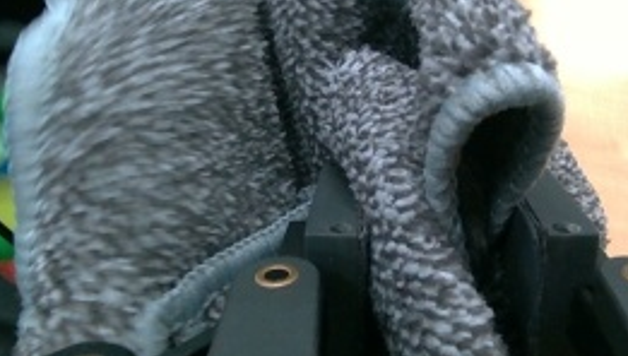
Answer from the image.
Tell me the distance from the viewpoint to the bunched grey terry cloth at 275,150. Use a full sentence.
Seen from the camera, the bunched grey terry cloth at 275,150 lies at a depth of 0.106 m.
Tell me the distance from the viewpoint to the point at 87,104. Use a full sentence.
Seen from the camera, the point at 87,104 lies at a depth of 0.100 m.
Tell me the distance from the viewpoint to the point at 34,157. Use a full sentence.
Seen from the camera, the point at 34,157 lies at a depth of 0.100 m.
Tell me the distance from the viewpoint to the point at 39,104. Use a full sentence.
Seen from the camera, the point at 39,104 lies at a depth of 0.101 m.
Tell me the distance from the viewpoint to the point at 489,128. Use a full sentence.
Seen from the camera, the point at 489,128 lies at a depth of 0.079 m.
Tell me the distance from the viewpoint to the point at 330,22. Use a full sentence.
Seen from the camera, the point at 330,22 lies at a depth of 0.094 m.
